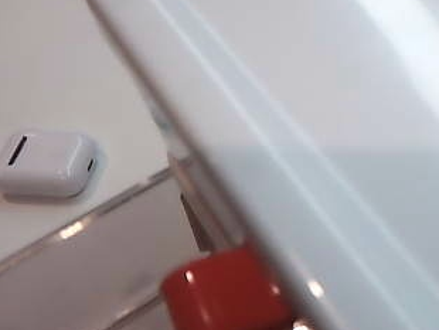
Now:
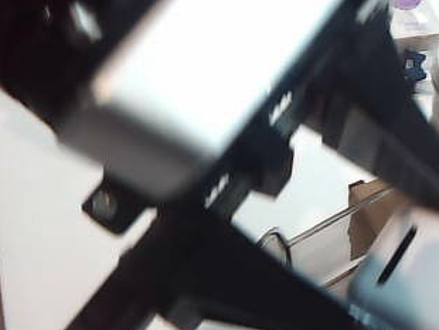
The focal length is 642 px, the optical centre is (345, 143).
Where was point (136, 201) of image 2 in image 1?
moved
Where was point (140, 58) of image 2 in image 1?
out of view
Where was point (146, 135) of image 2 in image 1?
moved
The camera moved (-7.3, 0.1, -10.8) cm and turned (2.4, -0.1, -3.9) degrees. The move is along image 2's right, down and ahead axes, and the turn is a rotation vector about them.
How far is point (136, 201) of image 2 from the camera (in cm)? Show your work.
Match in image 1: it moved, so can't triangulate
Depth by eye ≈ 16.5 cm
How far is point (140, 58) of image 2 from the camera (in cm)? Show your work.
Match in image 1: out of view, so can't triangulate
Depth by eye ≈ 9.9 cm
